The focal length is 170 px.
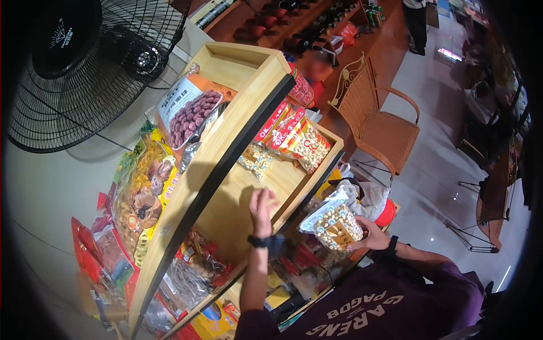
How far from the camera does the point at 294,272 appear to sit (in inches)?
30.62

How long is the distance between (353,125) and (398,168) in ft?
1.437

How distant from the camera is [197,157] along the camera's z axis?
11.63 inches

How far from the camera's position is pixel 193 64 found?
1.392ft

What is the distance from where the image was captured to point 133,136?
452 mm

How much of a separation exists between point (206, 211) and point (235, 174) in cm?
24.9

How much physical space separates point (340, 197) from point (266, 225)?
21.8cm

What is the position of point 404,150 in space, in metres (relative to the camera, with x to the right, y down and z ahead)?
(0.947, -0.112, 0.954)

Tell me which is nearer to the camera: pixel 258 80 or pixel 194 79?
pixel 258 80

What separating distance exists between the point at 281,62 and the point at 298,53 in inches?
27.83

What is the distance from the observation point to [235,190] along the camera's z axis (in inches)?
29.41

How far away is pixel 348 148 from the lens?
1.462 m

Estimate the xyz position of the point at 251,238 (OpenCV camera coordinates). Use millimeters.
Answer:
(-53, 202, 457)

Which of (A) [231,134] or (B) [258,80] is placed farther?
(A) [231,134]

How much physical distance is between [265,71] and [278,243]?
0.441 metres

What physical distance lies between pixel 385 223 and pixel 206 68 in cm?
90.4

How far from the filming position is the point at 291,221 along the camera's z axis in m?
0.637

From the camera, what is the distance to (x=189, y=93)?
1.020 ft

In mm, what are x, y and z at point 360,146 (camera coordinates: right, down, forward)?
(531, -117, 922)

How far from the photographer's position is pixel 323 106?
100.4 cm
